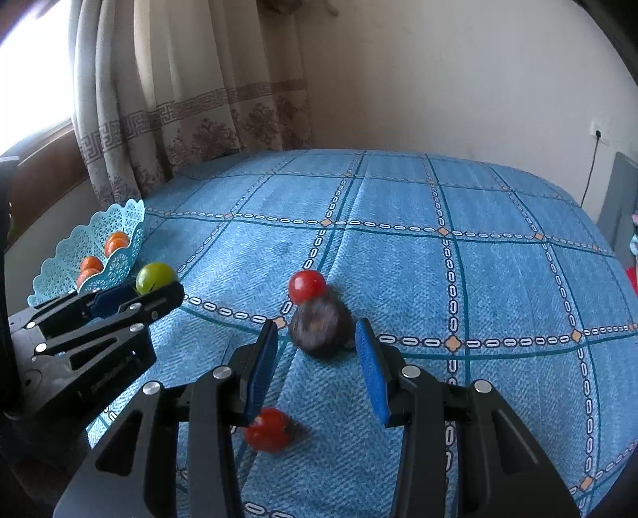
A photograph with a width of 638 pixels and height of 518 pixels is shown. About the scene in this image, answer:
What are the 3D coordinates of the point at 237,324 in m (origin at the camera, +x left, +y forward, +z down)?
(0.061, 0.178, 0.047)

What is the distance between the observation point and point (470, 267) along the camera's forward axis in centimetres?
19.1

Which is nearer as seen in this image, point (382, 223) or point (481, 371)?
point (481, 371)

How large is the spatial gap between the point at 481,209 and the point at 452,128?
0.852 meters

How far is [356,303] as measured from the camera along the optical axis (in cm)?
18.4

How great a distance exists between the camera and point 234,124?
0.568m

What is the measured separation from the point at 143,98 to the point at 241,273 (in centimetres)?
44.9

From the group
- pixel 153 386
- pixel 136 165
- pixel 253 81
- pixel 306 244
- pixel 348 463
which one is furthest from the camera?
pixel 253 81

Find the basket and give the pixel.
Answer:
[132, 223]

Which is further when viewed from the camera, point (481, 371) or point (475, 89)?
point (475, 89)

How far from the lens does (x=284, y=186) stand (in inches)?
13.19

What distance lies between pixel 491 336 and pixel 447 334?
0.036 m

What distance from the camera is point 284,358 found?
0.155 m

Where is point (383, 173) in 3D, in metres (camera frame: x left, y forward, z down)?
(-0.103, 0.354, -0.139)

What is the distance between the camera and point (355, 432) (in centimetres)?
11.4

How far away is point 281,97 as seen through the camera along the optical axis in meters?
0.879

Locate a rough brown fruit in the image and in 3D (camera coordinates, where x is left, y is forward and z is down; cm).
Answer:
[321,325], at (-0.3, 14.3, 3.7)

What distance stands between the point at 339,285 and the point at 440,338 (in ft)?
0.292

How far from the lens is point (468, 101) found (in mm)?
716
